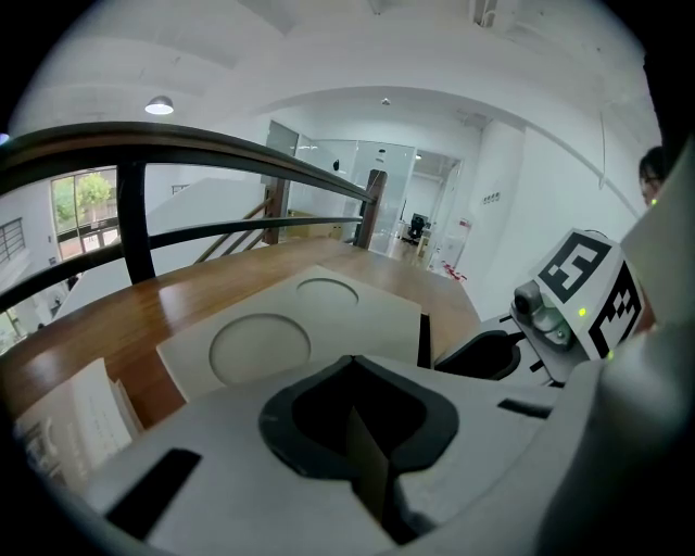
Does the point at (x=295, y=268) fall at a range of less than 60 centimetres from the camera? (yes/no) Yes
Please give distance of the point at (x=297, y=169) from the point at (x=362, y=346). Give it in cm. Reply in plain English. Measured point to point, the point at (x=297, y=169) and the point at (x=362, y=346) are 62.1 centimetres apart.
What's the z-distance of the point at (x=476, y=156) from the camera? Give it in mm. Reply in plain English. In this image, the depth of the point at (x=476, y=156) is roughly 2252 millimetres.
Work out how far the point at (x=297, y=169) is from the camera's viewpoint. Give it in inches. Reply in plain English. Seen from the camera, the point at (x=297, y=169) lies at a depth of 20.4 inches.
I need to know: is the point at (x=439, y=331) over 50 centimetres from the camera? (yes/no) No
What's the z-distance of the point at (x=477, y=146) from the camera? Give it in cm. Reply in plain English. The camera is separated from the point at (x=477, y=146) by 215.4 centimetres.
